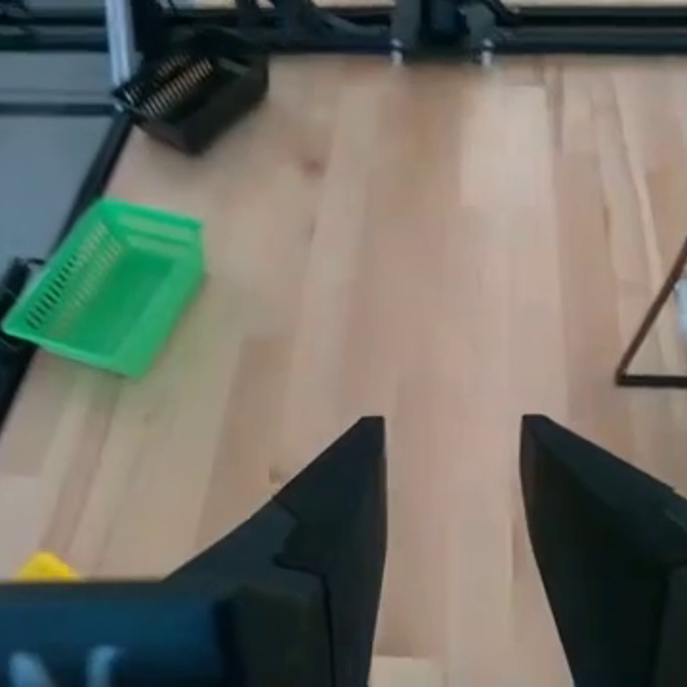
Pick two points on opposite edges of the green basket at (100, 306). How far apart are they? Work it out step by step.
True span: about 12.3 cm
Edge pixels: (57, 251), (174, 319)
Apparent span = sqrt((174 - 57)^2 + (319 - 251)^2) = 135 px
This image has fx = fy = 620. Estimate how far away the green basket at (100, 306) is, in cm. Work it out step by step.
Depth = focal length * true span / apparent span = 620 * 12.3 / 135 = 56.5 cm
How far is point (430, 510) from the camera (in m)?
0.47
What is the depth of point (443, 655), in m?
0.41
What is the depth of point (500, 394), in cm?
51.5
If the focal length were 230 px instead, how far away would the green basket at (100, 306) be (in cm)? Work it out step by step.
Depth = focal length * true span / apparent span = 230 * 12.3 / 135 = 21.0 cm
